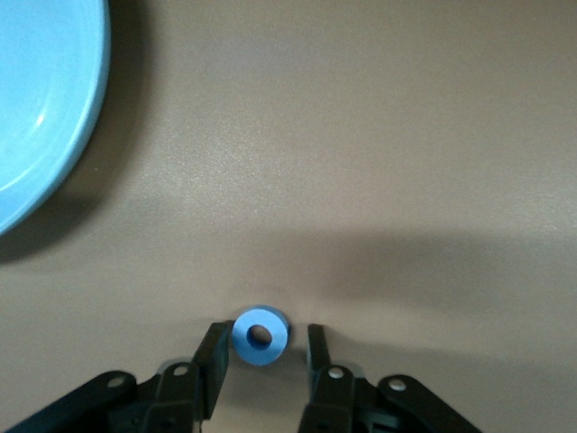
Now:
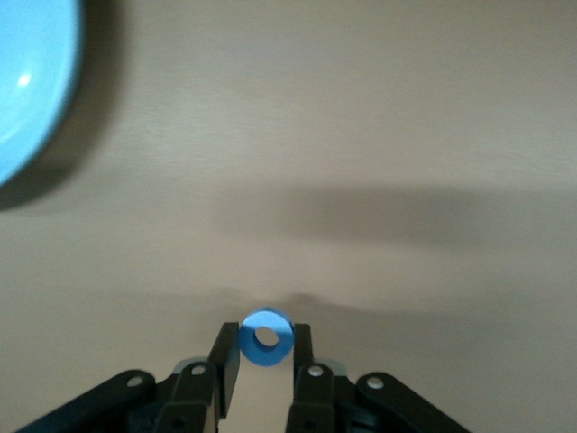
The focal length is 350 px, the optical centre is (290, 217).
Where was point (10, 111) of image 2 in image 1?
[18, 154]
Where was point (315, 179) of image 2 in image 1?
[361, 244]
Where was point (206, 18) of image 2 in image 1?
[244, 62]
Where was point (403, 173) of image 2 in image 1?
[466, 242]
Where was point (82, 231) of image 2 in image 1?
[83, 292]
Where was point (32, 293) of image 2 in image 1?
[14, 364]
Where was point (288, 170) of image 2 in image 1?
[329, 233]
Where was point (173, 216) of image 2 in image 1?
[191, 280]
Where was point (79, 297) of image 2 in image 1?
[71, 371]
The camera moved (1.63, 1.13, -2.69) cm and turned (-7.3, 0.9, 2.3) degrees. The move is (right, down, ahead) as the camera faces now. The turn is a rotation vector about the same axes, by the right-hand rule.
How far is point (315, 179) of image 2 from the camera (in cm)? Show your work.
Match in image 1: (361, 244)
Lens distortion: small
With the camera's turn undone = (361, 244) rotated by (7.3, -0.9, -2.3) degrees = (355, 197)
Shift in x = 355 - 315 = 40 px
Pixels from centre = 355 - 290 = 65 px
Depth = (focal length * move right - pixels from centre * move ahead) / shift = (350 * 1.63 - 65 * (-2.69)) / 40 = (570.5 - (-174.85)) / 40 = 745.35 / 40 = 18.6 cm
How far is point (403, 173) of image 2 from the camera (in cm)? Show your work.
Match in image 1: (466, 242)
Lens distortion: small
With the camera's turn undone = (466, 242) rotated by (7.3, -0.9, -2.3) degrees = (459, 190)
Shift in x = 459 - 403 = 56 px
Pixels from centre = 459 - 290 = 169 px
Depth = (focal length * move right - pixels from centre * move ahead) / shift = (350 * 1.63 - 169 * (-2.69)) / 56 = (570.5 - (-454.61)) / 56 = 1025.11 / 56 = 18.3 cm
